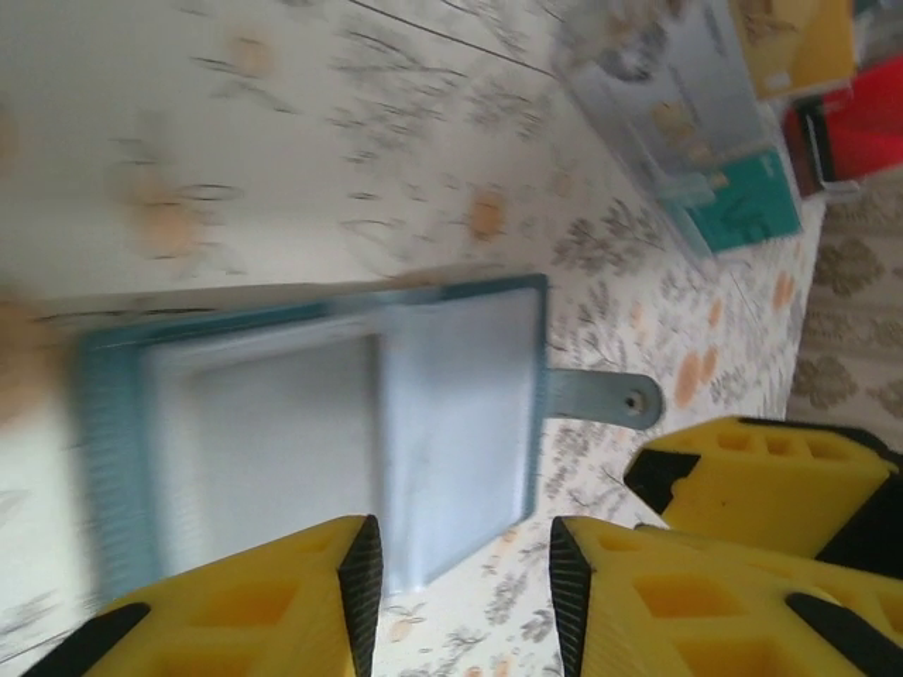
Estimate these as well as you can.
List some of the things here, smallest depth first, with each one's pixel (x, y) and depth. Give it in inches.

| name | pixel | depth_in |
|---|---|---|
| blue wallet | [423, 411] | 6.6 |
| clear plastic package | [666, 85] | 8.2 |
| yellow box | [789, 45] | 8.3 |

